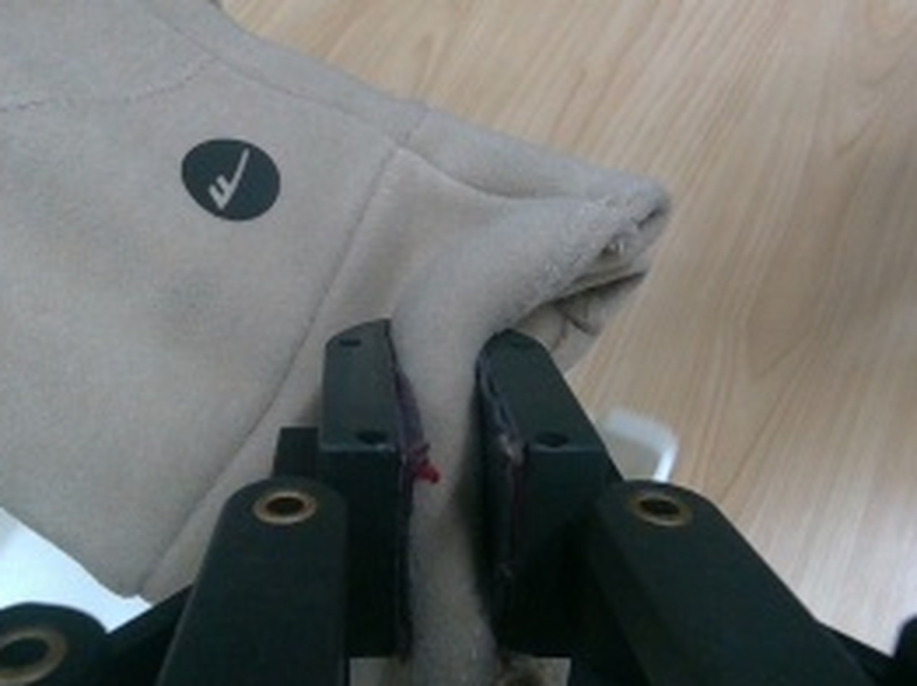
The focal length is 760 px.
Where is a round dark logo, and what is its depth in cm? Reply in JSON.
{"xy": [229, 176], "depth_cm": 13.4}
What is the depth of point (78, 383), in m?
0.11
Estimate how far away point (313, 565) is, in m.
0.06
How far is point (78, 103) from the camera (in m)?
0.14
